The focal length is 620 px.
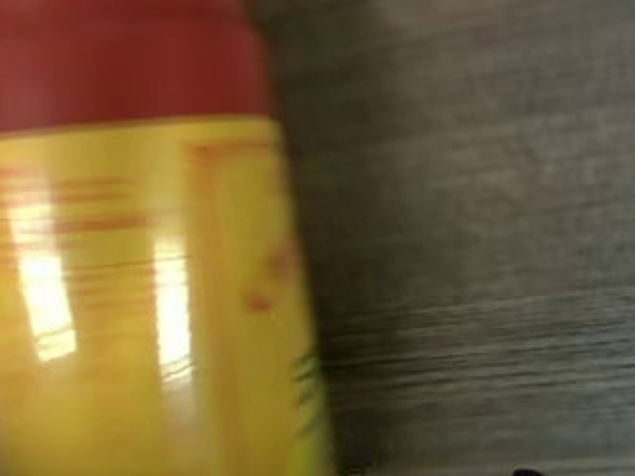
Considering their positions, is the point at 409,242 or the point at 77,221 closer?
the point at 77,221

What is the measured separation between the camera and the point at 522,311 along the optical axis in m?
0.12

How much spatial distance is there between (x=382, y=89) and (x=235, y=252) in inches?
1.82

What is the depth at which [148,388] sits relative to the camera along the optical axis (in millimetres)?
71

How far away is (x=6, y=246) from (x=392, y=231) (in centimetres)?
6.7

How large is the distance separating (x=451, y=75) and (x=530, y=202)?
2.5 centimetres

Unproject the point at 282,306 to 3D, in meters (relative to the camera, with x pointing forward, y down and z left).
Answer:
(0.082, 0.009, 0.005)

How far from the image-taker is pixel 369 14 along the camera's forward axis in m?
0.11

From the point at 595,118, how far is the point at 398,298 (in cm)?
4.3

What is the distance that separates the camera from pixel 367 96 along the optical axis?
10.9 cm

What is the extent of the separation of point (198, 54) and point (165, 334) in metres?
0.03

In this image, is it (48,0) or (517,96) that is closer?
(48,0)

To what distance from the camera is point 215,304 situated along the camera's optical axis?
0.07 metres

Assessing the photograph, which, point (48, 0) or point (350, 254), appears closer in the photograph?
point (48, 0)

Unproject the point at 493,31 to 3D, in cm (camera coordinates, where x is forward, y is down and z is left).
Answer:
(10.6, -3.2, -2.7)

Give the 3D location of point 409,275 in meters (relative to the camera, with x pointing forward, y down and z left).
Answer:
(0.116, 0.007, -0.016)

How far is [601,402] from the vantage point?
0.399 feet

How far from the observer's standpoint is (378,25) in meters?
0.11

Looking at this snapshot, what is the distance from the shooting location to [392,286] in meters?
0.12

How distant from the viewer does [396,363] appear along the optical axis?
121 millimetres

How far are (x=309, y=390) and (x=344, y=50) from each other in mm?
56
